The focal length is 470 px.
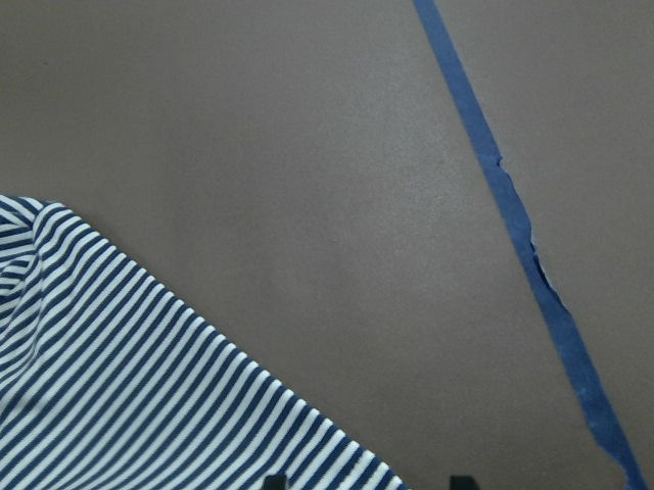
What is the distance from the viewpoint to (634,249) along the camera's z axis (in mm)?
184

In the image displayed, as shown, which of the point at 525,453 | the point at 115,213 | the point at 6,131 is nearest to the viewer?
the point at 525,453

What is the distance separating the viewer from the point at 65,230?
0.726 feet

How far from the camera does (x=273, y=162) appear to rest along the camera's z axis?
0.746 feet

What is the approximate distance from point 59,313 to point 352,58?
0.184 meters

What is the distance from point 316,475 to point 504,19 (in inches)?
8.84

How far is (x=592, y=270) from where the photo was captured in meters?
0.184

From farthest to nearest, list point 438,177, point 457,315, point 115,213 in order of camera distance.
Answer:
point 115,213 > point 438,177 > point 457,315

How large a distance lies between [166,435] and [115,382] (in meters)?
0.032

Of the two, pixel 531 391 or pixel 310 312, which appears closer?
pixel 531 391

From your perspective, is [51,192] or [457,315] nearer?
[457,315]

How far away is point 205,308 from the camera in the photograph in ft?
0.676

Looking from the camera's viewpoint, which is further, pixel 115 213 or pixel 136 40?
pixel 136 40

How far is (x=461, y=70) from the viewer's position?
0.228 meters

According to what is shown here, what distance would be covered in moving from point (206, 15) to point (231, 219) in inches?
5.24

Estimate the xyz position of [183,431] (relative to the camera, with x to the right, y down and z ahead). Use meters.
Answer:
(-0.057, 0.074, 0.185)

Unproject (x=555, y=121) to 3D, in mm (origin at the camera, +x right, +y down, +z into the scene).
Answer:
(101, -54, 209)

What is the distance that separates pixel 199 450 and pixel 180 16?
23.5cm

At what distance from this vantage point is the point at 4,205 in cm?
23.3

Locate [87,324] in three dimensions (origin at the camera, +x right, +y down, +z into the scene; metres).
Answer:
(-0.106, 0.035, 0.207)

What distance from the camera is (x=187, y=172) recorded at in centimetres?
23.4

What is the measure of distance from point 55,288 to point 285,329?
106 mm

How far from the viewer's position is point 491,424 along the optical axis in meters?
0.170
